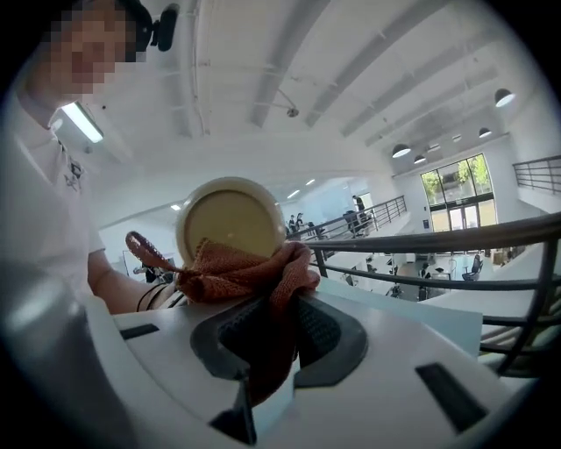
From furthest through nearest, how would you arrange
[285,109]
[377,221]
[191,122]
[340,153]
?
[377,221] > [340,153] > [285,109] > [191,122]

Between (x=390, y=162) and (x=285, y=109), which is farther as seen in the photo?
(x=390, y=162)

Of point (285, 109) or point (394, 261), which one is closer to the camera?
point (285, 109)

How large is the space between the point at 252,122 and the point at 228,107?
771mm

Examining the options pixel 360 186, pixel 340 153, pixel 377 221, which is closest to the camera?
pixel 340 153

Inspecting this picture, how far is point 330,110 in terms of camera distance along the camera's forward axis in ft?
8.823

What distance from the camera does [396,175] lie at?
17.135 ft

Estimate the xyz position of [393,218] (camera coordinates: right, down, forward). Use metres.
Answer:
(4.794, -0.223, 4.729)

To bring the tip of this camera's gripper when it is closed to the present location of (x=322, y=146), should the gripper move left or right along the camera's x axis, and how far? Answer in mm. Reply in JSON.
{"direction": "right", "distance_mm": 1165}

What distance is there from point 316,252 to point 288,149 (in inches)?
108.61

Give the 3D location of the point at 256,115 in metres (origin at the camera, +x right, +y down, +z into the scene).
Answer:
(-0.579, -2.454, 2.467)

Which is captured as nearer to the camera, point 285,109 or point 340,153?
point 285,109

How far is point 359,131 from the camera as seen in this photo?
11.693ft

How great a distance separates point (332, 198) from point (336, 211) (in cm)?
64.2

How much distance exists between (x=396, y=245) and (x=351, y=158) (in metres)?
4.469

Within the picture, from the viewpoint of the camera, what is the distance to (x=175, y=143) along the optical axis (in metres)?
1.964

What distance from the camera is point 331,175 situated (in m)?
3.622

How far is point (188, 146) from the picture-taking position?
6.807 feet

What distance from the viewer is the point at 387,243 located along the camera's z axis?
0.555 metres

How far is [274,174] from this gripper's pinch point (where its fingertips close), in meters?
2.919

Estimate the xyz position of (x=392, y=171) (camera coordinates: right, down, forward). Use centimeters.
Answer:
(542.6, -258.9, 515.2)

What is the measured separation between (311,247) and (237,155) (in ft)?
7.871

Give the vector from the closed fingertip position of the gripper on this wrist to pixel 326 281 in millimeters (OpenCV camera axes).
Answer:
(333, 366, 793)

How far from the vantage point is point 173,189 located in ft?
6.420

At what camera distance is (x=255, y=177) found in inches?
102.91

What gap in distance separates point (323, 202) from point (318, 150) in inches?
119.97

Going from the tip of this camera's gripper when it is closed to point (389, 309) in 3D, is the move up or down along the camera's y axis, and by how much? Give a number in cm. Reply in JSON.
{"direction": "down", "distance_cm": 32.0}
